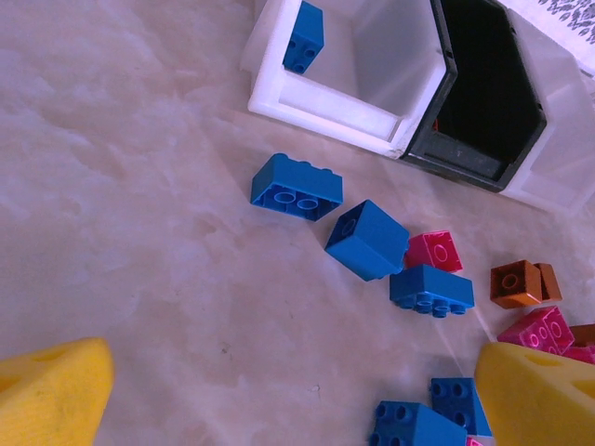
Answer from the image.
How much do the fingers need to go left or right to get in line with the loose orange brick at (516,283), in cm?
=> Around 18.3 centimetres right.
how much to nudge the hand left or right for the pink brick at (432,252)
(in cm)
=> My estimate is 10.0 centimetres right.
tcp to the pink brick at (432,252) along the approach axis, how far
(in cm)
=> 16.0 centimetres in the pointing direction.
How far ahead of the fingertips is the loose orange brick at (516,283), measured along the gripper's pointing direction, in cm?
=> About 17.9 centimetres.
